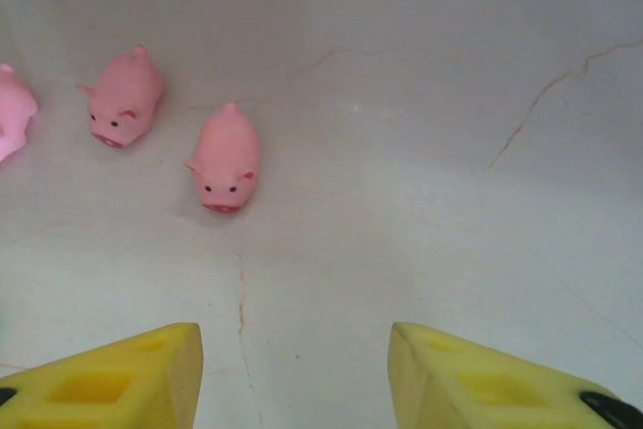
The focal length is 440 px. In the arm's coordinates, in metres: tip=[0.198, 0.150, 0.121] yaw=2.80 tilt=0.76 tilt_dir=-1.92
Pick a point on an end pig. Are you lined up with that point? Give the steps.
End pig: at (226, 158)
Going straight down, the gripper lands at: (294, 332)
Offset right in the image: about -0.030 m
Offset up in the image: about 0.075 m
Image right, in the arm's axes = (cos(yaw), sin(yaw)) = (cos(2.80), sin(2.80)) = (-0.942, 0.335)
Image up, in the arm's axes = (-sin(yaw), cos(yaw)) = (-0.335, -0.942)
Move = offset right * image right + offset up * image up = -0.030 * (-0.942, 0.335) + 0.075 * (-0.335, -0.942) = (0.003, -0.081) m
Target = tip + move = (0.198, 0.150) + (0.003, -0.081) = (0.201, 0.069) m
Distance to move = sqrt(0.003^2 + (-0.081)^2) = 0.081 m
Lined up (within 0.02 m)? 0.081 >= 0.02, so no
